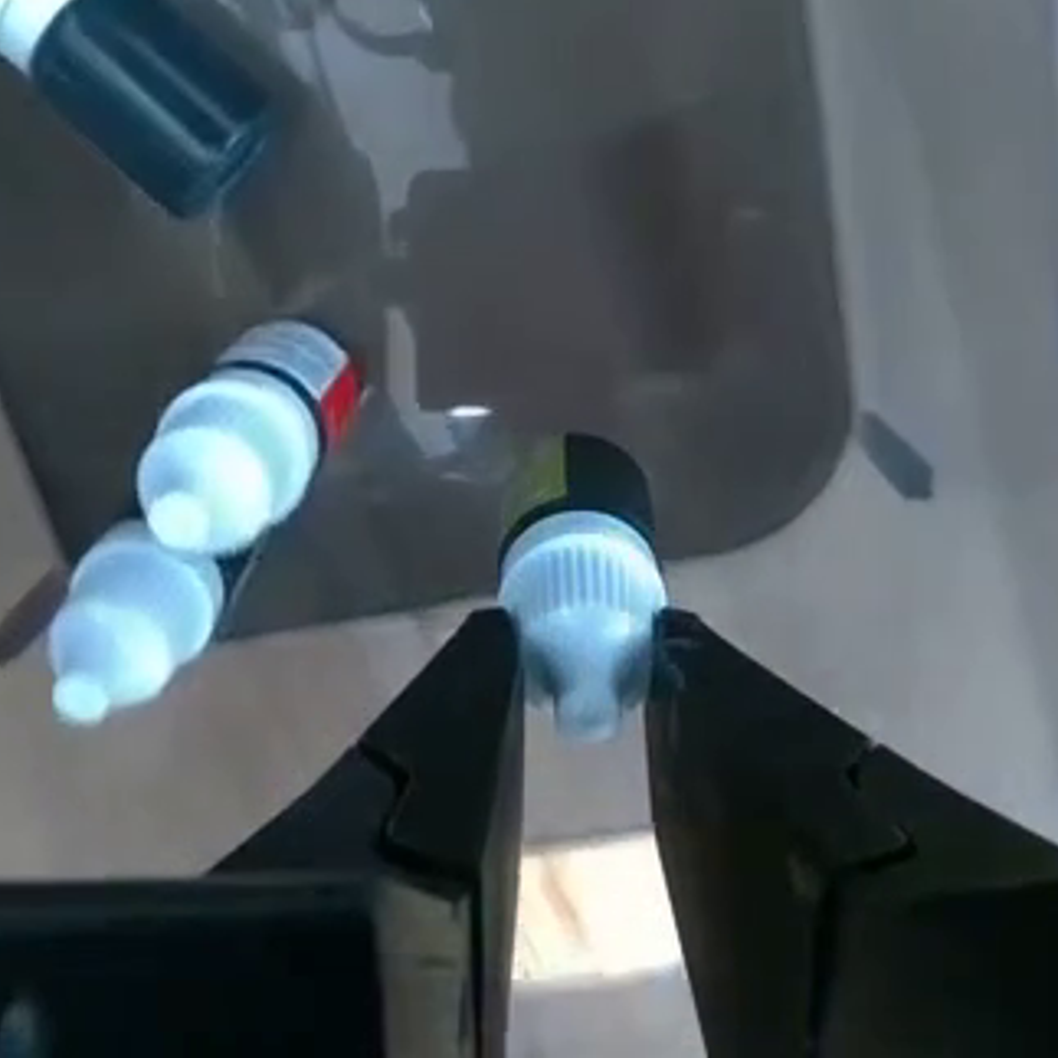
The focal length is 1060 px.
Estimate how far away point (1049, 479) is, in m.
0.150
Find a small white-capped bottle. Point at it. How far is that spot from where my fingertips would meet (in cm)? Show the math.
Where the fingertips would meet: at (592, 652), depth ≈ 10.9 cm
Small white-capped bottle: at (584, 594), depth ≈ 10.6 cm
Ahead = object depth − fingertip depth = 10.6 − 10.9 = -0.3 cm
Right of the fingertips ≈ -0.1 cm
Down from the fingertips ≈ -0.6 cm
Straight-line distance = √(ahead² + right² + down²) = √((-0.3)² + (-0.1)² + (-0.6)²) = 0.7 cm
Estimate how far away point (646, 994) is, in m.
0.190
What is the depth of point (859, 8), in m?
0.129
